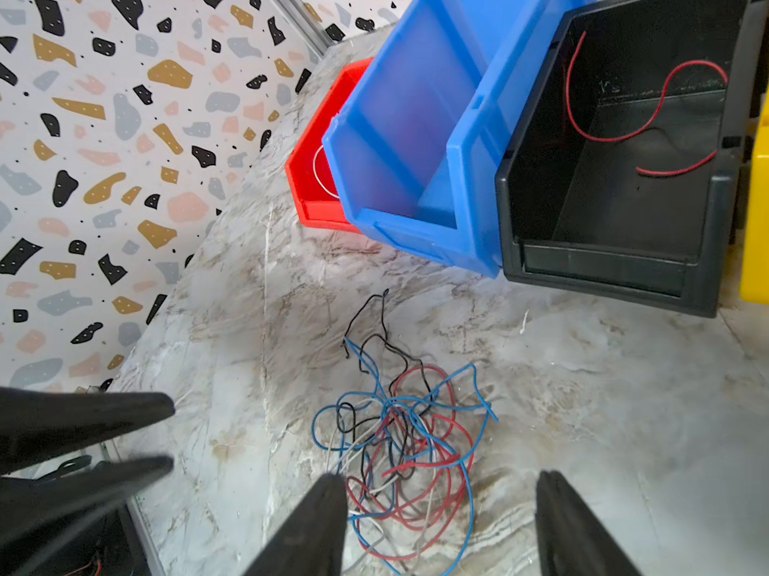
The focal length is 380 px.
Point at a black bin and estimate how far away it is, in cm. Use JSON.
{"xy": [604, 230], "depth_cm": 26.9}
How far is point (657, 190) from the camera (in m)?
0.262
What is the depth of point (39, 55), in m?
0.541
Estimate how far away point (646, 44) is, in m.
0.266
